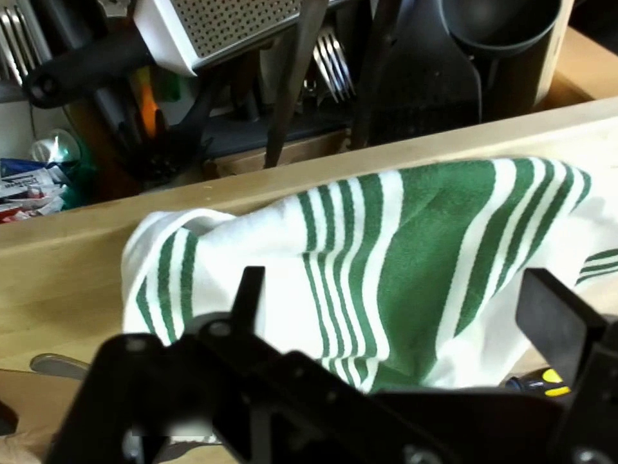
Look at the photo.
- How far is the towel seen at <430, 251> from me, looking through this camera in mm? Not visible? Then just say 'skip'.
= 315
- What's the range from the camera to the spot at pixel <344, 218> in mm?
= 268
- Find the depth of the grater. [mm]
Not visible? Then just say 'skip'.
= 335
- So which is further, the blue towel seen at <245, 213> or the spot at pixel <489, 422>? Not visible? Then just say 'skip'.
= skip
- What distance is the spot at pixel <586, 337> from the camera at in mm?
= 125
